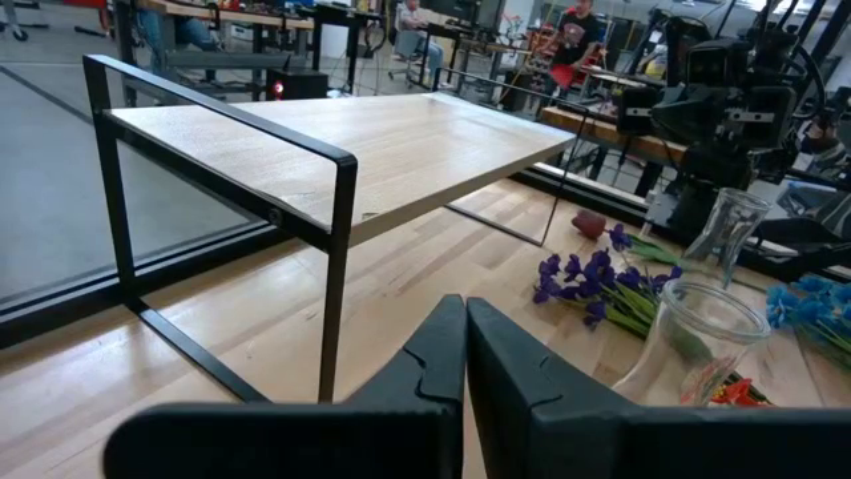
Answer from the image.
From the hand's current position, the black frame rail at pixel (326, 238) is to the left.
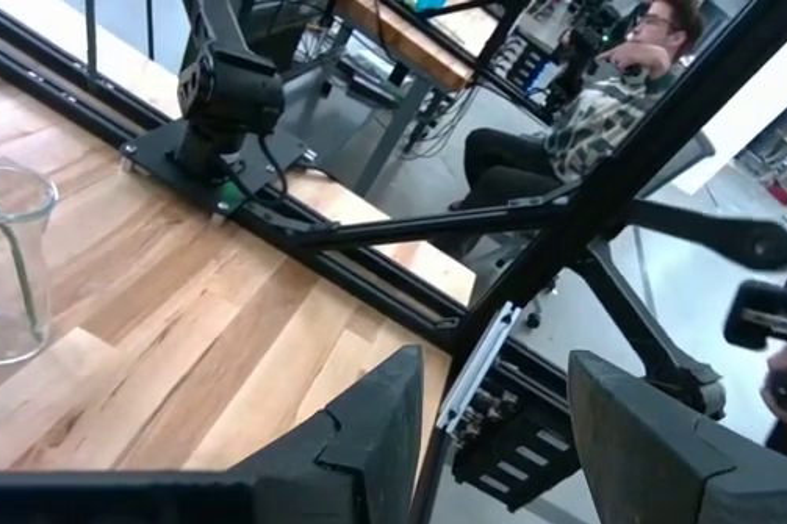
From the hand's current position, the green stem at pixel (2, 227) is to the left.
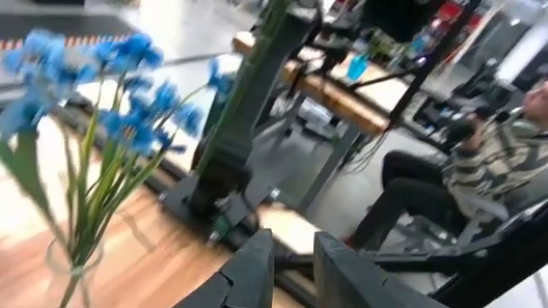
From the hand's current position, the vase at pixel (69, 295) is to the left.
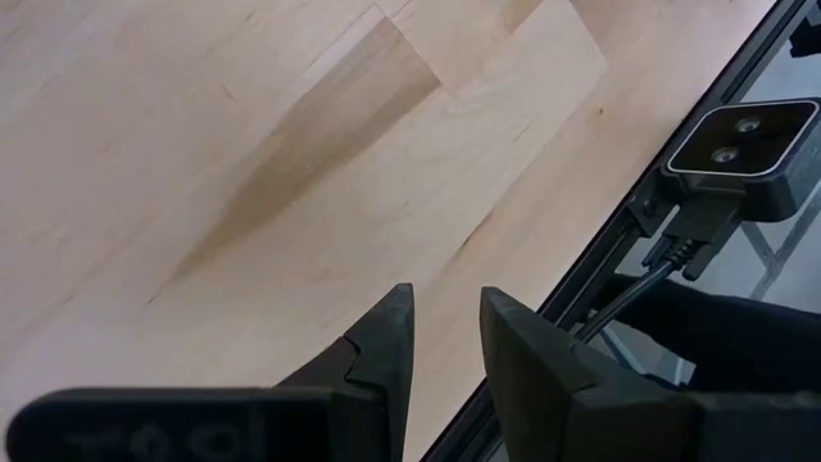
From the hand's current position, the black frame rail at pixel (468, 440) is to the right.
